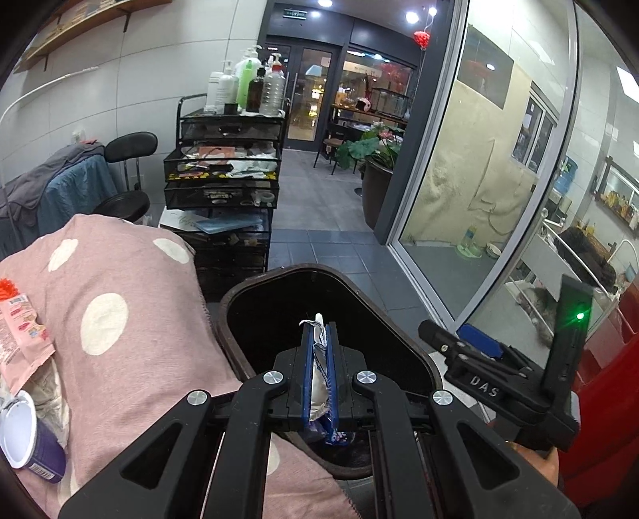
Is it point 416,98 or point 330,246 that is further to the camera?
point 330,246

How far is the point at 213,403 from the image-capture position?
0.211ft

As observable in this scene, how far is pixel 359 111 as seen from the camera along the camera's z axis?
3.37 meters

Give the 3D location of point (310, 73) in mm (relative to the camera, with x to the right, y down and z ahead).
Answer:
(-177, -3281, 3162)

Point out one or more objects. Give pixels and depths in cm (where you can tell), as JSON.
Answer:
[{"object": "purple cup", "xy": [27, 439]}, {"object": "silver wrapper", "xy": [318, 372]}, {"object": "pink dotted blanket", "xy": [132, 287], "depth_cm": 21.1}, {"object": "pink packet", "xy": [21, 331]}, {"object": "dark brown trash bin", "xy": [239, 291], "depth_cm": 33.1}, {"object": "black stool", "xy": [128, 168], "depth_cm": 88.5}]

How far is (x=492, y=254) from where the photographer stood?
1.95 meters

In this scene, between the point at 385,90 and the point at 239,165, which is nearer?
the point at 239,165

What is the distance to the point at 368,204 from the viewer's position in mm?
2057

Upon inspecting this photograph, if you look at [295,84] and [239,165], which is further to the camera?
[295,84]

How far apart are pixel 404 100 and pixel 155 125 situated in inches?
169.62

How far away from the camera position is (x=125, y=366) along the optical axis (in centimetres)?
14.9

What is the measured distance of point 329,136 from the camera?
3527 mm

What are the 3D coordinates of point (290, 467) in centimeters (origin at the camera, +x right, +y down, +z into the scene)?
(-2.3, 15.2, 14.1)

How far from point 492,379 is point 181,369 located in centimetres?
23.8

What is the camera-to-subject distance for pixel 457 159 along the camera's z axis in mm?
1333

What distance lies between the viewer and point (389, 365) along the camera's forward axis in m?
0.34

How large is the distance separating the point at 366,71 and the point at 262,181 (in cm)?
423.5

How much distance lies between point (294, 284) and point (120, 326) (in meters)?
0.28
